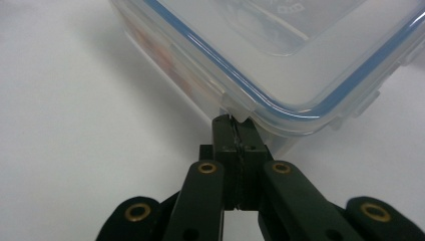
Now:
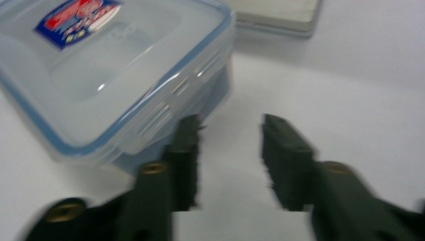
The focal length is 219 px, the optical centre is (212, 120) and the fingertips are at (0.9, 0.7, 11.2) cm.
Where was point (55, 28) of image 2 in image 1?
out of view
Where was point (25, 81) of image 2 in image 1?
[192, 17]
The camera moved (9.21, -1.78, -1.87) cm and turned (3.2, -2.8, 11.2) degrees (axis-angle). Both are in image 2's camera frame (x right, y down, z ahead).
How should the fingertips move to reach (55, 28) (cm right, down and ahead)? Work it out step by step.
In image 1: out of view, so can't triangulate
Estimated depth ≈ 14.2 cm
Right of the camera = (x − centre x) × depth ÷ focal length = (55 − 212) × 14.2 ÷ 219 = -10.2 cm
Down from the camera = (y − centre y) × depth ÷ focal length = (28 − 120) × 14.2 ÷ 219 = -6.0 cm
Offset = (right, down, depth) − fingertips = (-10.2, -6.0, 14.2) − (0.9, 0.7, 11.2) = (-11.1, -6.7, 3.0) cm
Between the fingers? no
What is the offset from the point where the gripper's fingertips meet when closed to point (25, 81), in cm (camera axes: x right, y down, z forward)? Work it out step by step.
In image 1: (192, 17)
Lens distortion: small
Without the rotation = (192, 17) rotated by (-3.2, 2.8, -11.2) degrees = (185, 37)
Shift in x = 185 − 25 = 160 px
Pixels from centre = 185 − 212 = -27 px
Depth = (focal length × move right − pixels from centre × move ahead) ÷ shift = (219 × 9.21 − (-27) × (-1.87)) ÷ 160 = (2016.99 − 50.49) ÷ 160 = 1966.5 ÷ 160 = 12.3 cm
Right of the camera = (x − centre x) × depth ÷ focal length = (25 − 212) × 12.3 ÷ 219 = -10.5 cm
Down from the camera = (y − centre y) × depth ÷ focal length = (81 − 120) × 12.3 ÷ 219 = -2.2 cm
Offset = (right, down, depth) − fingertips = (-10.5, -2.2, 12.3) − (0.9, 0.7, 11.2) = (-11.4, -2.9, 1.1) cm
Between the fingers? no
